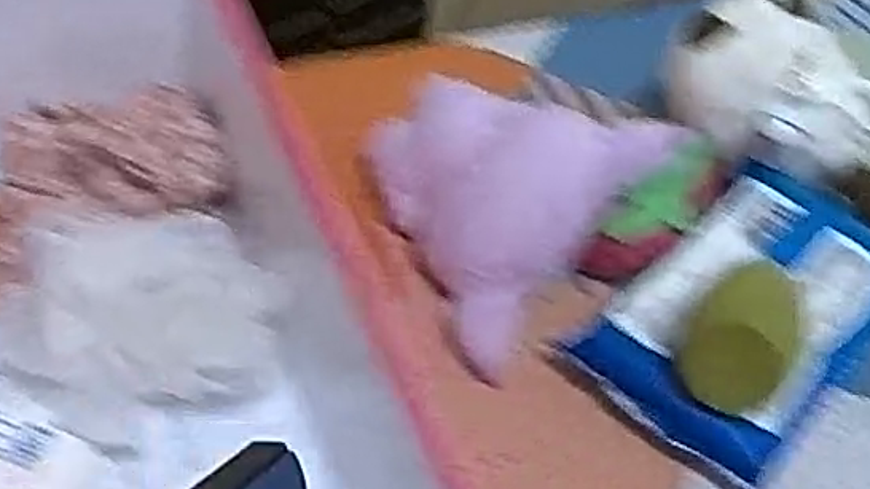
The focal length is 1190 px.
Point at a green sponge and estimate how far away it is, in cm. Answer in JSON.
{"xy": [743, 336], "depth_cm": 35.2}
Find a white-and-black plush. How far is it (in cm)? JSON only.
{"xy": [759, 70], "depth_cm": 44.1}
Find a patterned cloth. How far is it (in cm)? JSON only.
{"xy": [121, 150], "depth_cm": 37.5}
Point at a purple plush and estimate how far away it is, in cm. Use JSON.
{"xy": [504, 190], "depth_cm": 39.4}
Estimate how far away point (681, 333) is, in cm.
39.0
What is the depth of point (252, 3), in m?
0.957
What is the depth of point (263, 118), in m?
0.320
